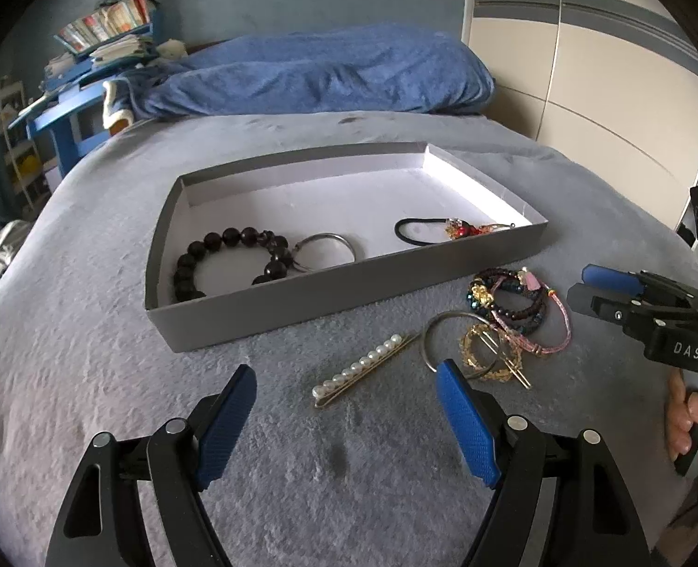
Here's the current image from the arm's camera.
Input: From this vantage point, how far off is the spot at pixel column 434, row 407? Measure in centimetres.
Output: 12.2cm.
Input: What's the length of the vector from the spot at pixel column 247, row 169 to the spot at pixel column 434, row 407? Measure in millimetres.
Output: 262mm.
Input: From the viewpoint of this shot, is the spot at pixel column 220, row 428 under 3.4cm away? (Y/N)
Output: N.
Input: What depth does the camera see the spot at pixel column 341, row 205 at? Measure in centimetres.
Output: 25.4cm.
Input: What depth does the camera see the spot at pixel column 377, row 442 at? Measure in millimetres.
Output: 109mm.
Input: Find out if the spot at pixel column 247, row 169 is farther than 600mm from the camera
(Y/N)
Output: N.
